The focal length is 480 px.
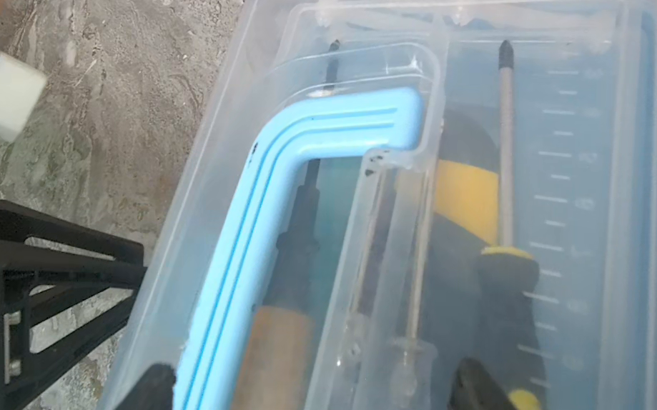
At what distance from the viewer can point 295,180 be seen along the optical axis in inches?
6.13

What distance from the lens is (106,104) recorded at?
0.382 metres

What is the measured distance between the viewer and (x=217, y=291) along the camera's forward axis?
5.90 inches

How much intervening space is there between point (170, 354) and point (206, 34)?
25.9 centimetres

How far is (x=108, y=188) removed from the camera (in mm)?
351

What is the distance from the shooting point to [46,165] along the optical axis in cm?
38.9

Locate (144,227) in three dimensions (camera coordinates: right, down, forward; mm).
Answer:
(-125, 12, 326)

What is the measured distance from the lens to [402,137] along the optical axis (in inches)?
5.60

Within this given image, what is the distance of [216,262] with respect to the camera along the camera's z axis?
0.498 ft

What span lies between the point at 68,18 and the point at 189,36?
0.175 m

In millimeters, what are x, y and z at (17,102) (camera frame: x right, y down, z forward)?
(-130, -41, 191)

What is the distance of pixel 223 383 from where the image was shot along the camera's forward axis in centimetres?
14.8

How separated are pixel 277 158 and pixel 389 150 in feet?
0.117

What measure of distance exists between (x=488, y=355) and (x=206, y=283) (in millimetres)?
84

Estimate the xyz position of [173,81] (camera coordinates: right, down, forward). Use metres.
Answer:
(-0.122, -0.091, 0.358)

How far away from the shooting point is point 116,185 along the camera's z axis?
34.8cm

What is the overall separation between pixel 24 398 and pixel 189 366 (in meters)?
0.106
